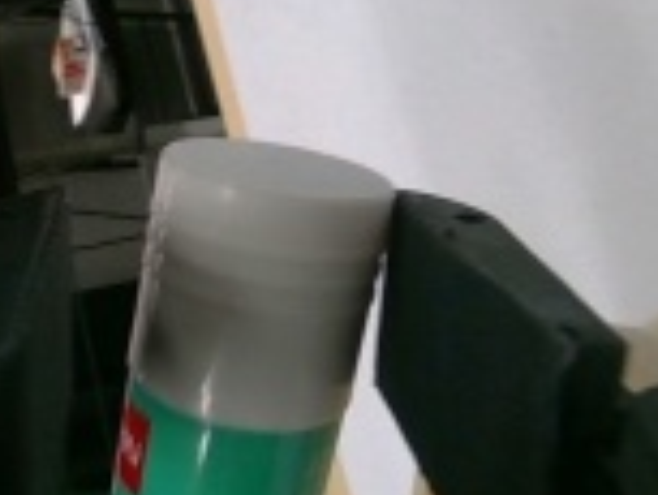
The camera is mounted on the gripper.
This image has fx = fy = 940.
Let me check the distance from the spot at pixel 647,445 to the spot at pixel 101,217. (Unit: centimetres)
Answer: 199.2
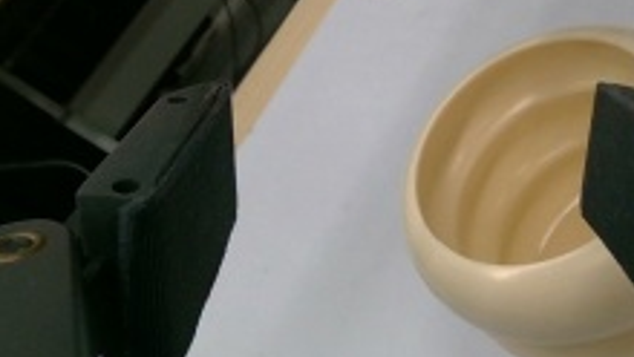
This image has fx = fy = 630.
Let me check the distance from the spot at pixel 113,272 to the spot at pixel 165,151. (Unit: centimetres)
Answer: 1.7
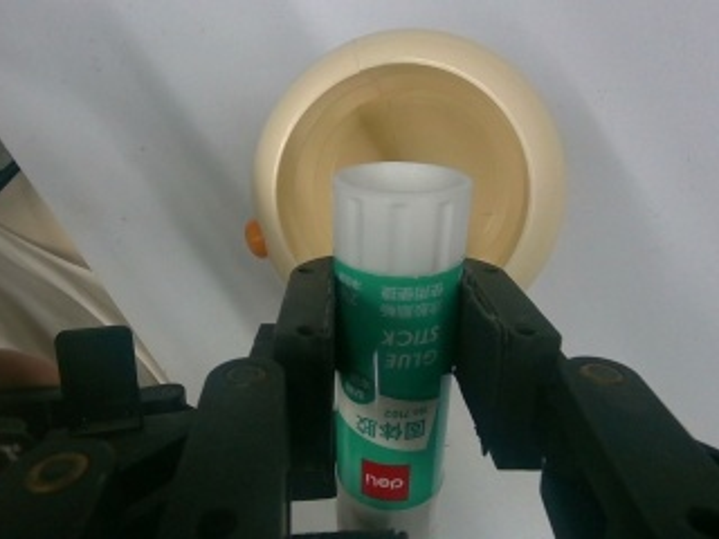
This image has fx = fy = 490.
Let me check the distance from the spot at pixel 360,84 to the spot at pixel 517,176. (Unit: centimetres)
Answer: 5.6
